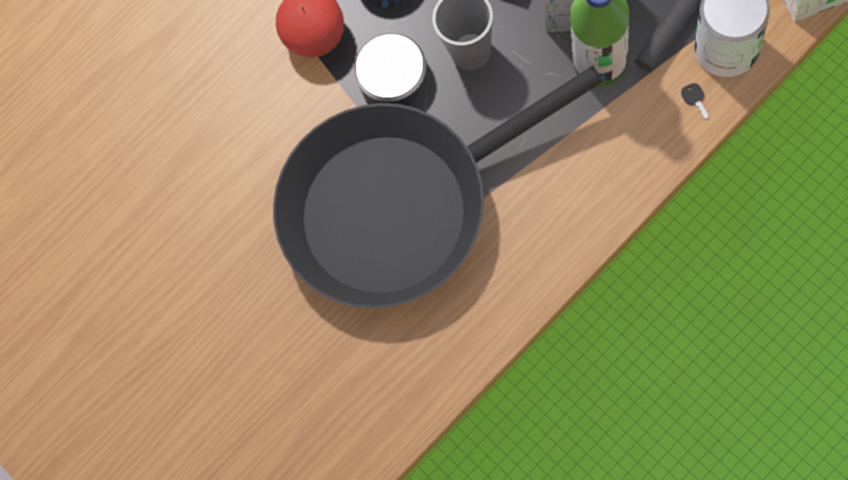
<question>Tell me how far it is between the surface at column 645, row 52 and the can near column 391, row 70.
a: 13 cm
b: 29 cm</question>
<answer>b</answer>
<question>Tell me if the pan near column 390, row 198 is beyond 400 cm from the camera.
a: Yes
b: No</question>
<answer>b</answer>
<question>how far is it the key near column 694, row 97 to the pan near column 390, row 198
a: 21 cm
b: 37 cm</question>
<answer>b</answer>
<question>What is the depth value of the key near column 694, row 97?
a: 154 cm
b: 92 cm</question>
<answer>a</answer>
